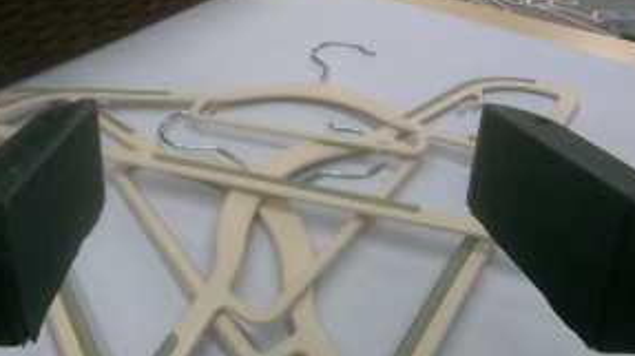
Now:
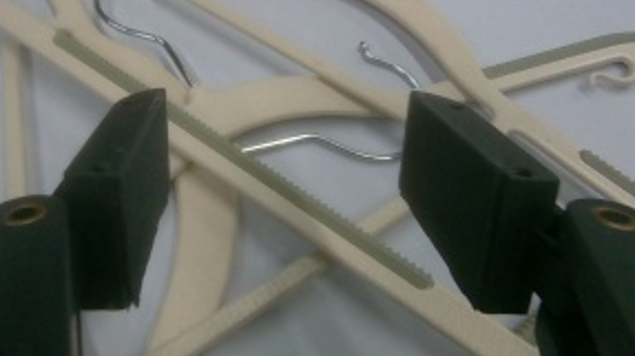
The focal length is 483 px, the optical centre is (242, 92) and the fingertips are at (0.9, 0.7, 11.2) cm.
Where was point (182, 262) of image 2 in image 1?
[282, 245]
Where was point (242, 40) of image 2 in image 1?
[260, 136]
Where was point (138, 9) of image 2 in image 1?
[187, 138]
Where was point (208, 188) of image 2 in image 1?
[278, 209]
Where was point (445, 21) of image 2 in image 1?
[370, 99]
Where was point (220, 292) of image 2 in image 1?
[310, 252]
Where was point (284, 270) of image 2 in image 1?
[340, 233]
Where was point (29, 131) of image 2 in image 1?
[158, 217]
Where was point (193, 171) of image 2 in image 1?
[266, 203]
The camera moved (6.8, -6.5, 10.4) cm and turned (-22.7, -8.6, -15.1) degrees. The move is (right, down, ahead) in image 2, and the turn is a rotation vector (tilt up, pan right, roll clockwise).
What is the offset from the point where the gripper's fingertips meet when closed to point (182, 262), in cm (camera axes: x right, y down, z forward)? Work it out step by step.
Match in image 1: (282, 245)
Lens distortion: small
With the camera's turn undone = (282, 245) rotated by (22.7, 8.6, 15.1) degrees = (337, 66)
Parallax in y = 66 − 262 = -196 px
Pixels from centre = 66 − 92 = -26 px
Depth = (focal length × move down − pixels from centre × move ahead) / parallax = (483 × (-6.5) − (-26) × 10.4) / (-196) = (-3139.5 − (-270.4)) / (-196) = -2869.1 / (-196) = 14.6 cm
Right of the camera = (x − centre x) × depth / focal length = (182 − 242) × 14.6 / 483 = -1.8 cm
Down from the camera = (y − centre y) × depth / focal length = (262 − 92) × 14.6 / 483 = 5.1 cm
Offset = (right, down, depth) − fingertips = (-1.8, 5.1, 14.6) − (0.9, 0.7, 11.2) = (-2.7, 4.4, 3.4) cm
Between the fingers? no
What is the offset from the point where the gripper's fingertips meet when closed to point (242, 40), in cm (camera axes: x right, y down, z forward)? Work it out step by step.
Match in image 1: (260, 136)
Lens distortion: small
With the camera's turn undone = (260, 136) rotated by (22.7, 8.6, 15.1) degrees = (349, -46)
Parallax in x = 349 − 242 = 107 px
Pixels from centre = 349 − 242 = 107 px
Depth = (focal length × move right − pixels from centre × move ahead) / parallax = (483 × 6.8 − 107 × 10.4) / 107 = (3284.4 − 1112.8) / 107 = 2171.6 / 107 = 20.3 cm
Right of the camera = (x − centre x) × depth / focal length = (242 − 242) × 20.3 / 483 = 0.0 cm
Down from the camera = (y − centre y) × depth / focal length = (40 − 92) × 20.3 / 483 = -2.2 cm
Offset = (right, down, depth) − fingertips = (0.0, -2.2, 20.3) − (0.9, 0.7, 11.2) = (-0.9, -2.9, 9.1) cm
Between the fingers? no
